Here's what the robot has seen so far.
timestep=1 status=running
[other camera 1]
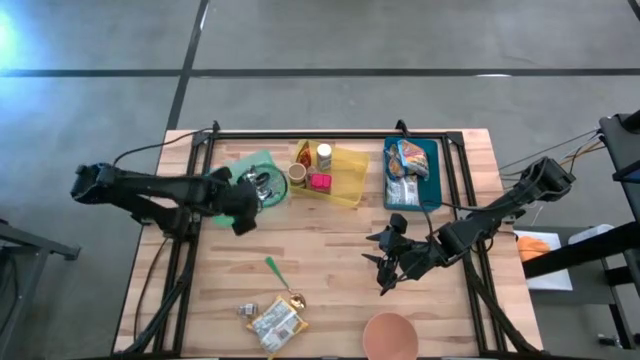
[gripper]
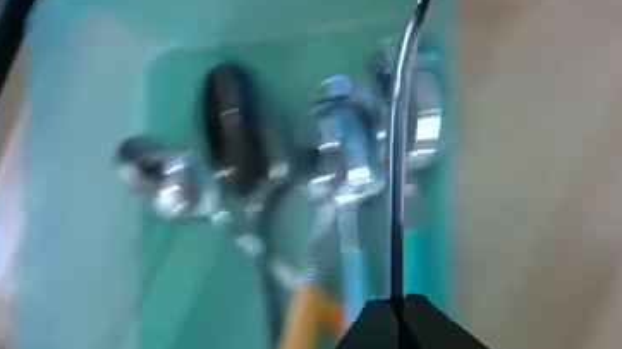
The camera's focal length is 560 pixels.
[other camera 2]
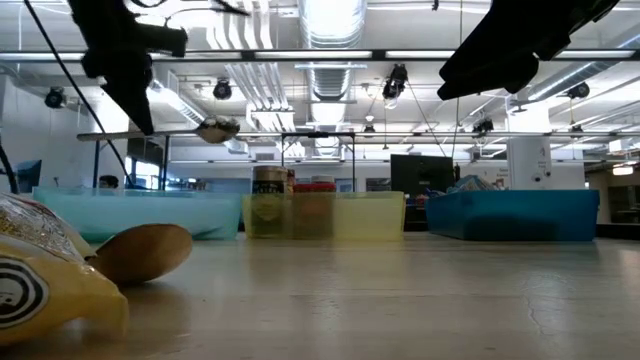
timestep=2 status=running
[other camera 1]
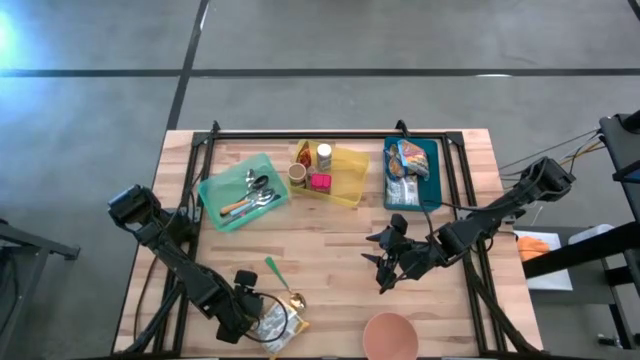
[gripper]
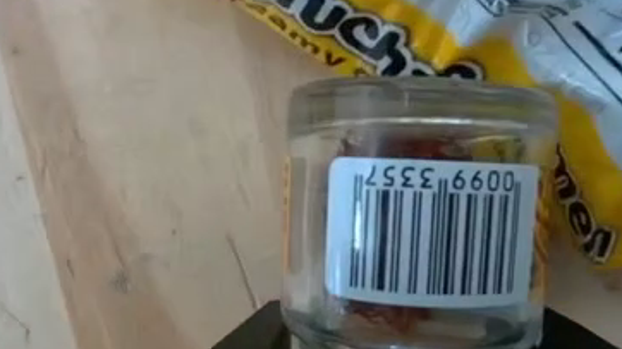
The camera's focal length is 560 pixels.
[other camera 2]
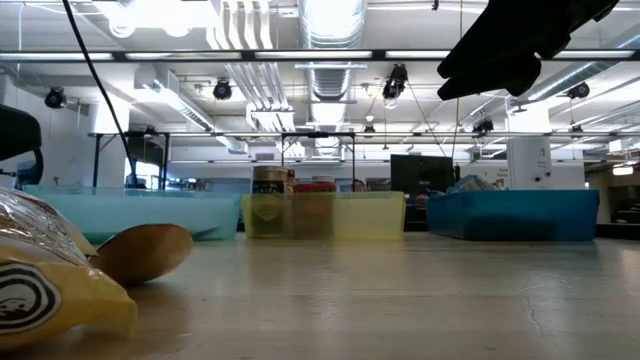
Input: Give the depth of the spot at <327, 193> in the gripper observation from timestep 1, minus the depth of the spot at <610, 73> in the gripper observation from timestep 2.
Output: 0.185 metres.
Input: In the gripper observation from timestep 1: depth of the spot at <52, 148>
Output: 0.336 metres.
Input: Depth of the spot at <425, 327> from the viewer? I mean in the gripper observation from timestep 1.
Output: 0.087 metres.
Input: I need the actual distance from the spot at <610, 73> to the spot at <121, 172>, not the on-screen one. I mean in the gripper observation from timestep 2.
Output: 0.088 metres.
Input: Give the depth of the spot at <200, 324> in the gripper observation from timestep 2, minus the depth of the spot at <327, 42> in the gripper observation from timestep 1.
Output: -0.164 metres.
